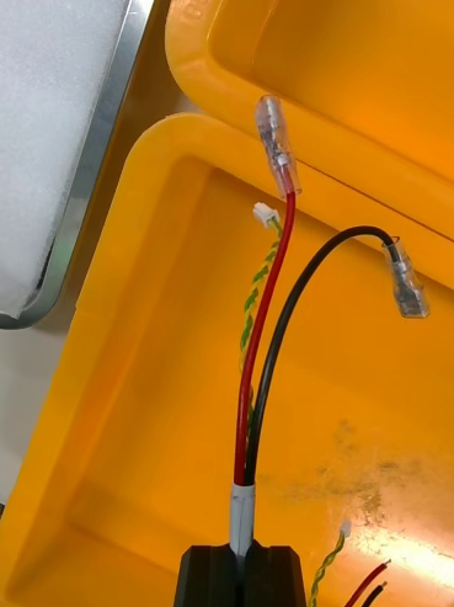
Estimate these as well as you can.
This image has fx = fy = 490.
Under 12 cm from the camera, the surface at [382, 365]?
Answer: No
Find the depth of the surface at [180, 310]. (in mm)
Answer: 270 mm
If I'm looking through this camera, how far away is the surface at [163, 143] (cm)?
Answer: 17.9 cm
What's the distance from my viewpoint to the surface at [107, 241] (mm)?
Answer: 195 mm
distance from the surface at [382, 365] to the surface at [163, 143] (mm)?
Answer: 161 mm
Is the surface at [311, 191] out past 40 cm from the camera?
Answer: No
